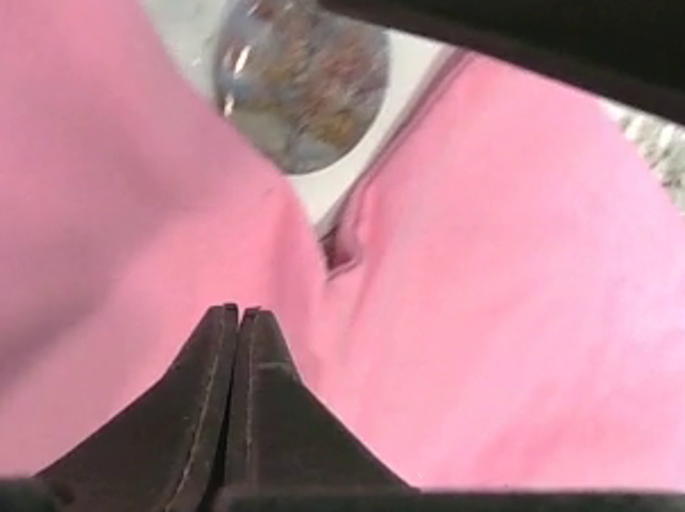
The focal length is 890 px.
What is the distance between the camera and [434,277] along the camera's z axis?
9.17 inches

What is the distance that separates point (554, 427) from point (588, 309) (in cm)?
3.9

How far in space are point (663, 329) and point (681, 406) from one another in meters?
0.028

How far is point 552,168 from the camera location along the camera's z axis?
0.258 m

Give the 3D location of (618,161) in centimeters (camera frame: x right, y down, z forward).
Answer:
(8.6, -3.0, 28.4)

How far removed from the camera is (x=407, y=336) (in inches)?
9.03

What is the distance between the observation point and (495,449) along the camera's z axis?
26.6 centimetres

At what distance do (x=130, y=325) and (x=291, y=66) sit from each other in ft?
0.209

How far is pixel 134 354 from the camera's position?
176 mm

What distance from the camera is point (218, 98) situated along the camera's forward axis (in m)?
0.178

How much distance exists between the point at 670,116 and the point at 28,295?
0.112m

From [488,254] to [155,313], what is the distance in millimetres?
105

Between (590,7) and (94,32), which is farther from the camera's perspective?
(94,32)

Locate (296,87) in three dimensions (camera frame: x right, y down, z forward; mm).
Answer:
(-10, -36, 189)

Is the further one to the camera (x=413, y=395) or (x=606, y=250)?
(x=606, y=250)

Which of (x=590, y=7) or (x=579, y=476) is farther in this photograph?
(x=579, y=476)

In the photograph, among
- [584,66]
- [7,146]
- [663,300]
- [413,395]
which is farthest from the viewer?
[663,300]

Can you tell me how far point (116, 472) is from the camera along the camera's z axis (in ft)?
0.264

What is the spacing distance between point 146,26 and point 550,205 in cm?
14.1

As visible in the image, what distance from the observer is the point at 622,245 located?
295 mm

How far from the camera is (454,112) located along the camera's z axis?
224 mm

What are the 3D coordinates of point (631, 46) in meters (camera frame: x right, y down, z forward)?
(0.034, -0.025, 0.107)

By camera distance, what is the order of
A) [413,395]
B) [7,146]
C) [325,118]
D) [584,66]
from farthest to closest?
[413,395], [325,118], [7,146], [584,66]
